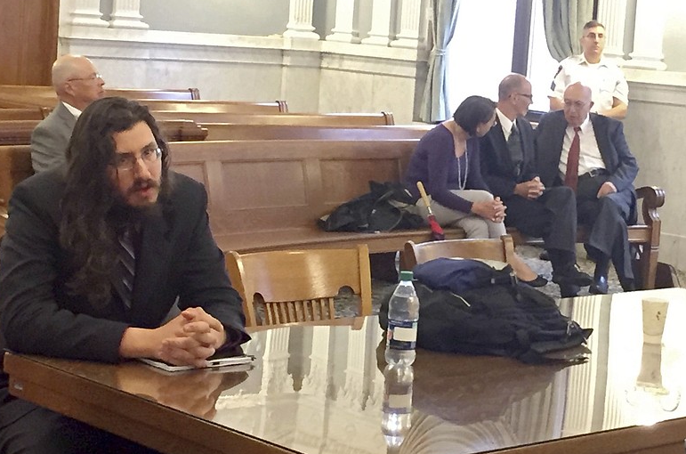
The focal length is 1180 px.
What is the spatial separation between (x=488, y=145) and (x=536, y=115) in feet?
9.63

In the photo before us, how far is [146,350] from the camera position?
99.3 inches

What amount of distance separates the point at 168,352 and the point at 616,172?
5040mm

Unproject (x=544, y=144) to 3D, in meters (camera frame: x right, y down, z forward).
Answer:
(1.22, -0.50, 7.16)

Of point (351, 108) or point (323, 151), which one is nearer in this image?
point (323, 151)

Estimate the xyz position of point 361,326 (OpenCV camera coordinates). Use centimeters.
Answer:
(5, 26, 308)

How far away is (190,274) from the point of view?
2.94 meters

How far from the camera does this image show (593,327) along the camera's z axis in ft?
10.5

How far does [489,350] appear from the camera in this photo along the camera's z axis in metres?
2.80

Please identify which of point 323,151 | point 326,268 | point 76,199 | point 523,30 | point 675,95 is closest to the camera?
point 76,199

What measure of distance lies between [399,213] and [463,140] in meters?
0.56

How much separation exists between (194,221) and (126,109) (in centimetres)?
33

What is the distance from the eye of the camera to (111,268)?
272 cm

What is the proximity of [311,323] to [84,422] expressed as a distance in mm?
883

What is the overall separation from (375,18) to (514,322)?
27.4ft

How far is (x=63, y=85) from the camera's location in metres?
5.72

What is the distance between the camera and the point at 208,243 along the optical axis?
2.97 meters

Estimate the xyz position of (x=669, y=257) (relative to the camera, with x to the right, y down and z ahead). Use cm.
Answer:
(236, 22, 850)

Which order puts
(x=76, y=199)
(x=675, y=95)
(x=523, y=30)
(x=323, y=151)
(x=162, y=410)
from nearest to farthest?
(x=162, y=410) < (x=76, y=199) < (x=323, y=151) < (x=675, y=95) < (x=523, y=30)

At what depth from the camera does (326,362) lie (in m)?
2.67

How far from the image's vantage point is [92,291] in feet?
8.84

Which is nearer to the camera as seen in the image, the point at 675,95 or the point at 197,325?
the point at 197,325
